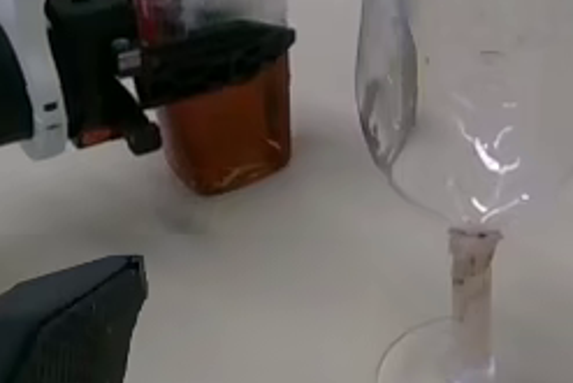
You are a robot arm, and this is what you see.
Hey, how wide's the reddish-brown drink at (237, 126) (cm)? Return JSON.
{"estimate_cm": 5.8}
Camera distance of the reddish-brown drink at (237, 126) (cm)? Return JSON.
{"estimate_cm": 40.4}
